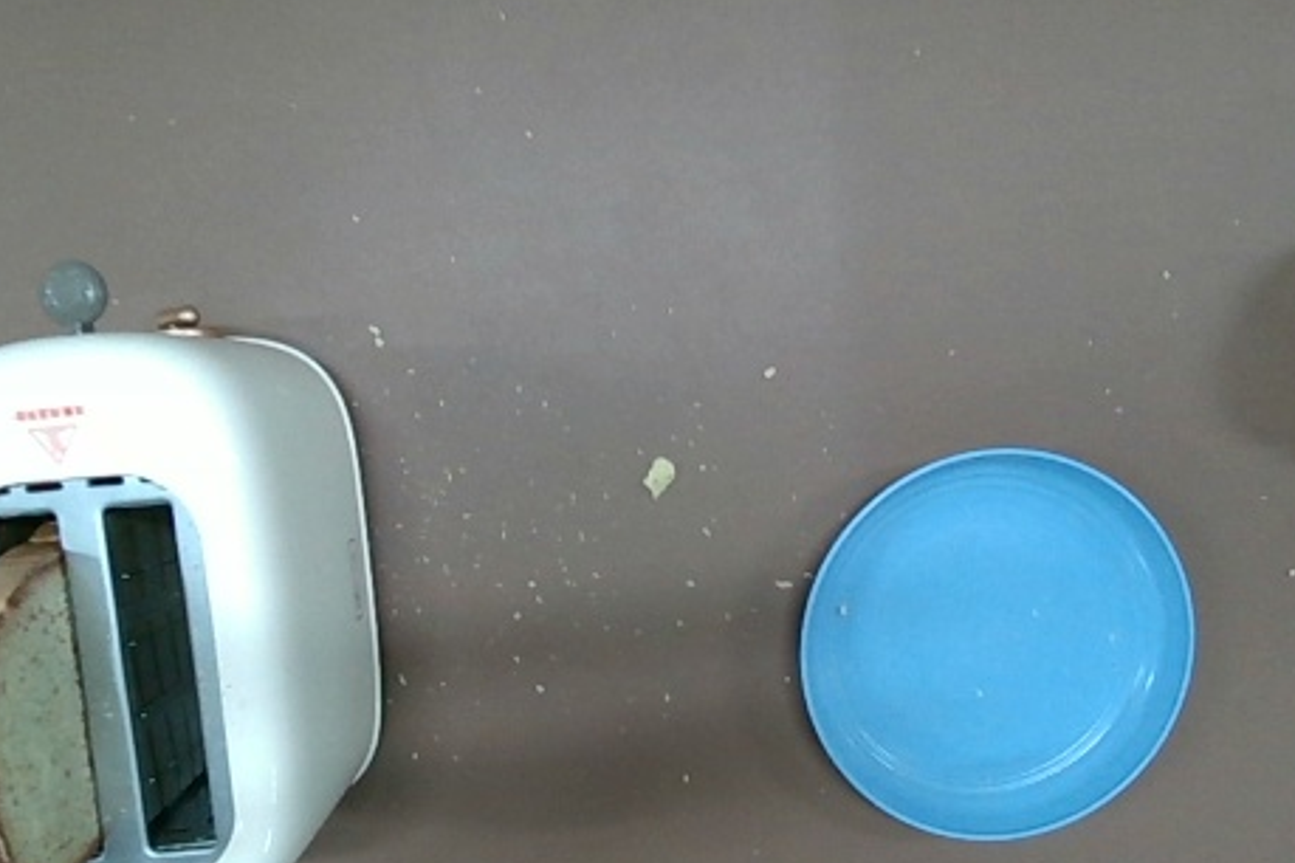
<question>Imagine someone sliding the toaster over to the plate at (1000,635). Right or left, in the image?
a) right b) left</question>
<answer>a</answer>
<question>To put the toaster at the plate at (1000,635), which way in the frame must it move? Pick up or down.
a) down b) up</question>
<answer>a</answer>
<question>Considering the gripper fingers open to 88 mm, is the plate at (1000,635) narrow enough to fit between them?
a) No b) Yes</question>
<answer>a</answer>
